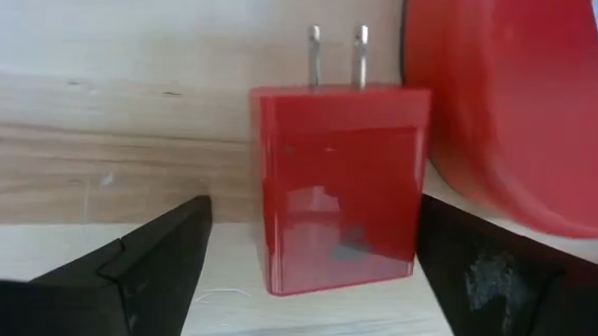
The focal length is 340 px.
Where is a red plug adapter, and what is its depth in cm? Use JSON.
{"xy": [340, 134], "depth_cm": 8.3}
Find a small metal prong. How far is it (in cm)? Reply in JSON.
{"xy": [361, 37], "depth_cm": 10.3}
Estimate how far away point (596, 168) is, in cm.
10.3
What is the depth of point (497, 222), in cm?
13.6
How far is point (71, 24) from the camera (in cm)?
8.6
